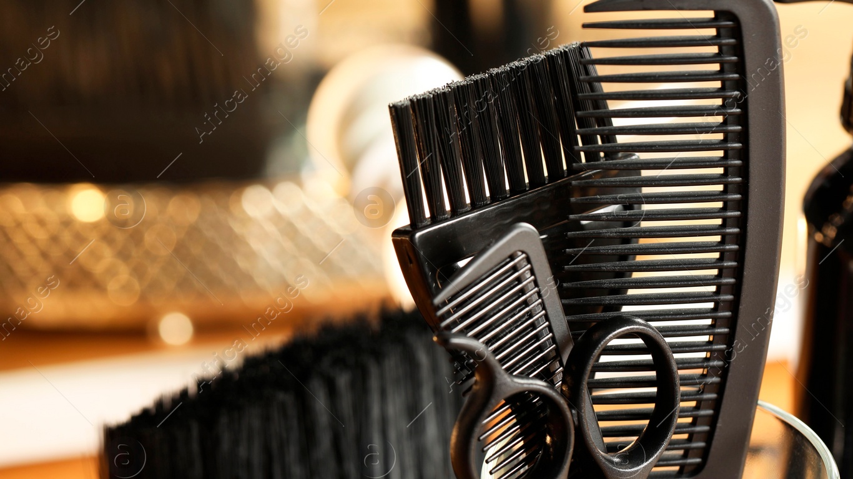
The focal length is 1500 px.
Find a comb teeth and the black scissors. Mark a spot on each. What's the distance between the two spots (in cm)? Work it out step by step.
Comb teeth: pixel (667, 214), depth ≈ 32.1 cm
Black scissors: pixel (564, 434), depth ≈ 29.3 cm
Gap across the image ≈ 5.1 cm
Depth gap = 32.1 − 29.3 = 2.8 cm
Distance = √(gap across the image² + depth gap²) = √(5.1² + 2.8²) = 5.8 cm
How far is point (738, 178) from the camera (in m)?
0.322
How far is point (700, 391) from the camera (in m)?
0.334
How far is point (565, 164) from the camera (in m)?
0.326
